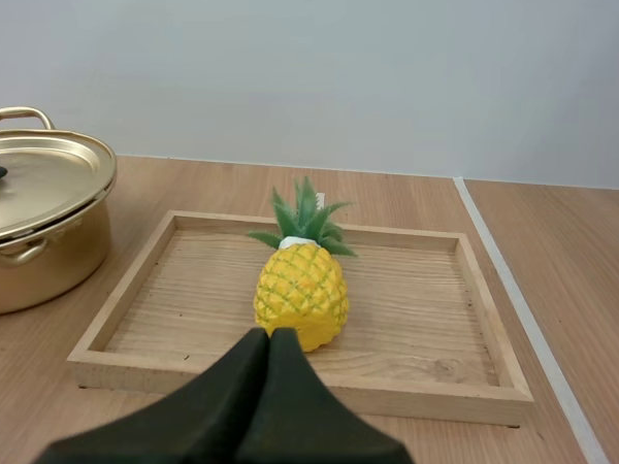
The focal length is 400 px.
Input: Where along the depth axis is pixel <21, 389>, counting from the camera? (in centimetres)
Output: 23.8 cm.
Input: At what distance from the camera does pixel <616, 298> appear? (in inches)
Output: 12.5 in.
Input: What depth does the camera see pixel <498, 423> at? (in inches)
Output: 8.9 in.
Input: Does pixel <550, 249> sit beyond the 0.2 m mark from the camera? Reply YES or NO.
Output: YES.
